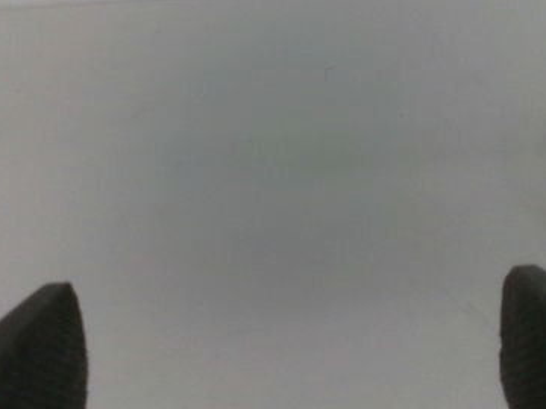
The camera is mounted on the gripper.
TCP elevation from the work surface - 0.223m.
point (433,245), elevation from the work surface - 0.000m.
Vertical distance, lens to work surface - 0.329m.
